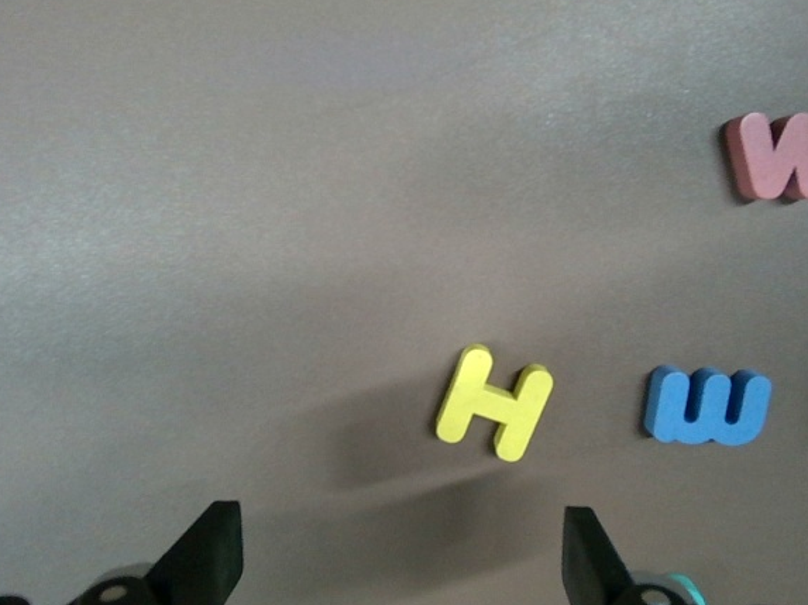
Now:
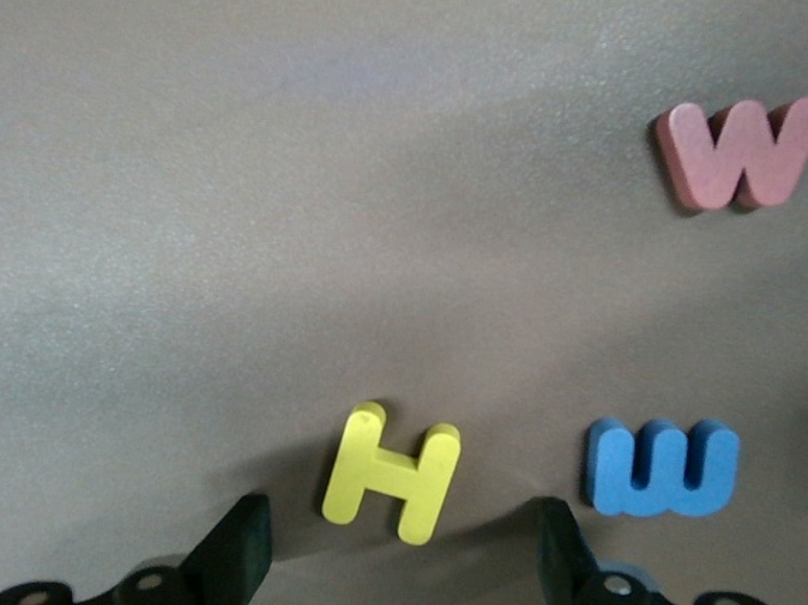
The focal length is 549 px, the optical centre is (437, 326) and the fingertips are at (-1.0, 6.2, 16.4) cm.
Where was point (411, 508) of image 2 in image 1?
[509, 431]
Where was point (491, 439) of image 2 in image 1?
[574, 378]
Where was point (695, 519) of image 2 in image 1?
[732, 448]
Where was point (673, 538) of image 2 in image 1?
[713, 463]
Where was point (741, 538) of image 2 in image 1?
[764, 466]
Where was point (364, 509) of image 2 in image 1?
[471, 431]
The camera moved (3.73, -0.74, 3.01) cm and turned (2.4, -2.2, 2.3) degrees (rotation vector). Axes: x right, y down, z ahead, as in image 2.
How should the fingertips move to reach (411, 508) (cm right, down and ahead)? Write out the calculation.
In image 1: (509, 431)
Lens distortion: small
Corrected for the turn = (509, 431) rotated by (-2.4, 2.2, -2.3) degrees = (536, 452)
Disparity in x = 536 - 411 = 125 px
Pixels from centre = 536 - 437 = 99 px
Depth = (focal length · move right - pixels from centre · move ahead) / disparity = (549 · 3.73 - 99 · 3.01) / 125 = (2047.77 - 297.99) / 125 = 1749.78 / 125 = 14.0 cm
Right of the camera = (x - centre x) · depth / focal length = (411 - 437) · 14.0 / 549 = -0.7 cm
Down from the camera = (y - centre y) · depth / focal length = (508 - 326) · 14.0 / 549 = 4.6 cm
Offset = (right, down, depth) - fingertips = (-0.7, 4.6, 14.0) - (-1.0, 6.2, 16.4) = (0.3, -1.6, -2.4) cm
Is that point where the fingertips would close? maybe
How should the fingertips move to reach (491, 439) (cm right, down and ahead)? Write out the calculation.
In image 1: (574, 378)
Lens distortion: small
Corrected for the turn = (574, 378) rotated by (-2.4, 2.2, -2.3) degrees = (600, 396)
Disparity in x = 600 - 491 = 109 px
Pixels from centre = 600 - 437 = 163 px
Depth = (focal length · move right - pixels from centre · move ahead) / disparity = (549 · 3.73 - 163 · 3.01) / 109 = (2047.77 - 490.63) / 109 = 1557.14 / 109 = 14.3 cm
Right of the camera = (x - centre x) · depth / focal length = (491 - 437) · 14.3 / 549 = 1.4 cm
Down from the camera = (y - centre y) · depth / focal length = (439 - 326) · 14.3 / 549 = 2.9 cm
Offset = (right, down, depth) - fingertips = (1.4, 2.9, 14.3) - (-1.0, 6.2, 16.4) = (2.4, -3.3, -2.1) cm
Is that point where the fingertips would close? no
